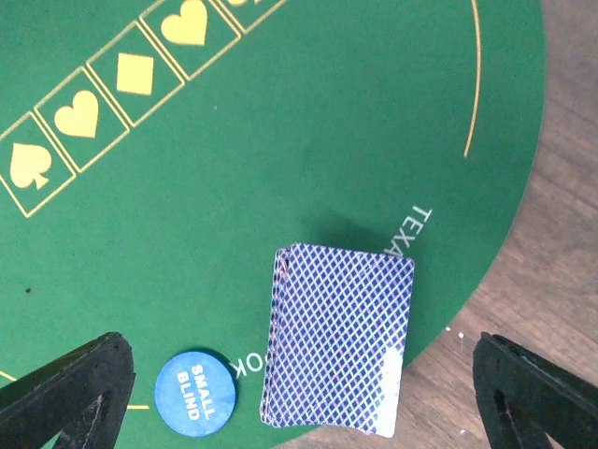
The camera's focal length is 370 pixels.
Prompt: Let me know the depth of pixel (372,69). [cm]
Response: approximately 21.5 centimetres

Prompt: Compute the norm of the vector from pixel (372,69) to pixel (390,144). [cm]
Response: approximately 4.6 centimetres

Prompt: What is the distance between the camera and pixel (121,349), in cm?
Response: approximately 8.9 centimetres

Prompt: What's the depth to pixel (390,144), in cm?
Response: approximately 21.1 centimetres

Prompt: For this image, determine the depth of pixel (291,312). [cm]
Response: approximately 17.4 centimetres

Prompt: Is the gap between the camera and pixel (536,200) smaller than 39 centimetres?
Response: yes

